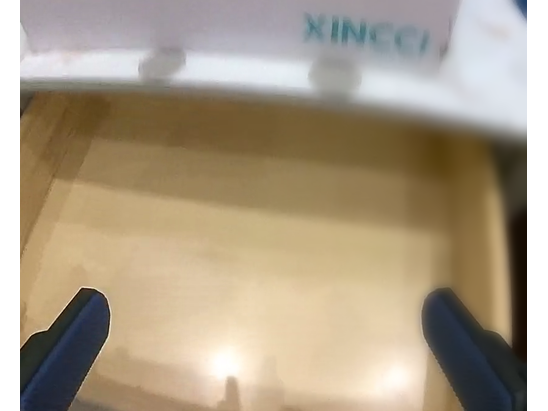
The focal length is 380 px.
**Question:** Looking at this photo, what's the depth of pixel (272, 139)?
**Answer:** Somewhere near 35.1 cm.

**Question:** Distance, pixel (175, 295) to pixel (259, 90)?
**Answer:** My estimate is 17.4 cm.

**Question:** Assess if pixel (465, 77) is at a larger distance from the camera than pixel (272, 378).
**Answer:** No.

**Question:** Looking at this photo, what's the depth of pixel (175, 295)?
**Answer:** That's 28.6 cm.

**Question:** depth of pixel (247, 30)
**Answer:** Looks like 19.6 cm.

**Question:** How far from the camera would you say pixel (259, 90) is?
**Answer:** Depth: 20.1 cm.

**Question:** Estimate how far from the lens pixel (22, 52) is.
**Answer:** The camera is 23.3 cm from pixel (22, 52).

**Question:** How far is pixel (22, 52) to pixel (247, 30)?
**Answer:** Looks like 19.0 cm.

